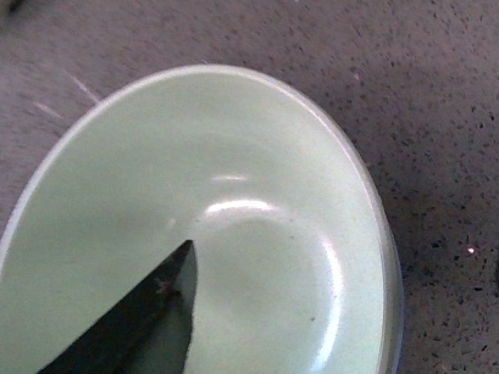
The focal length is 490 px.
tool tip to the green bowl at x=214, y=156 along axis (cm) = 8.3
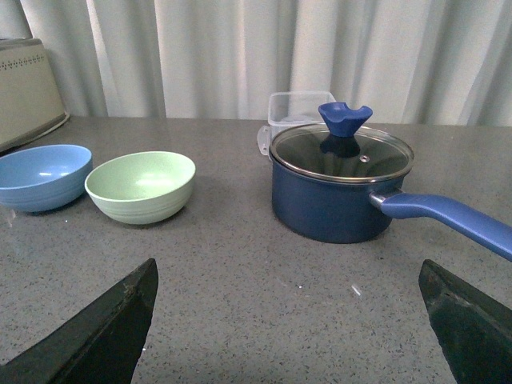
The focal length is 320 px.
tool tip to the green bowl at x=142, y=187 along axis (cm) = 32.5
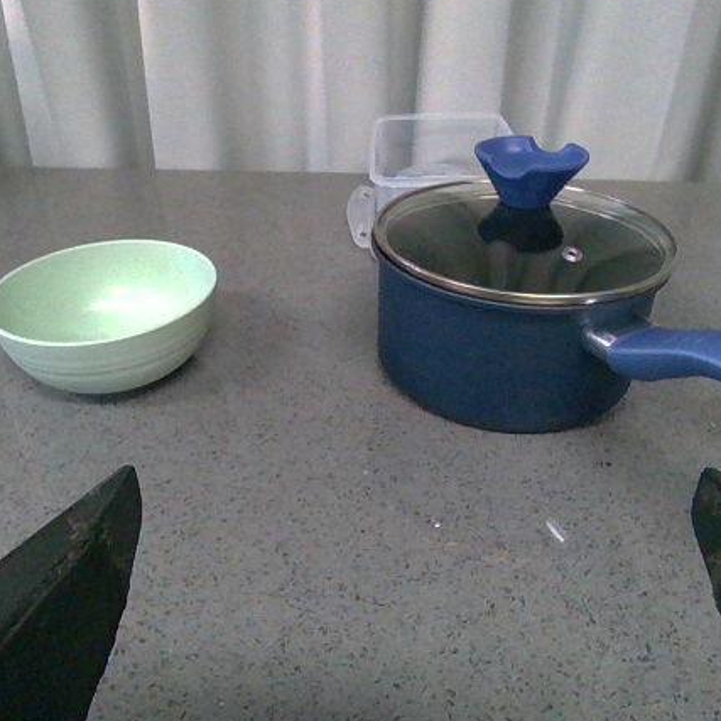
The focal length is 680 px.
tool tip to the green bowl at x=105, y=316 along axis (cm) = 32.4
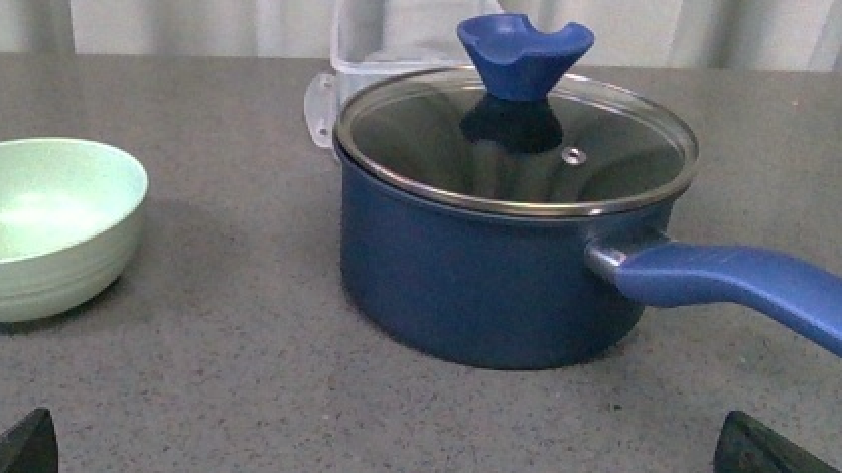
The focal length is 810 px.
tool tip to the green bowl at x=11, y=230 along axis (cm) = 32.3
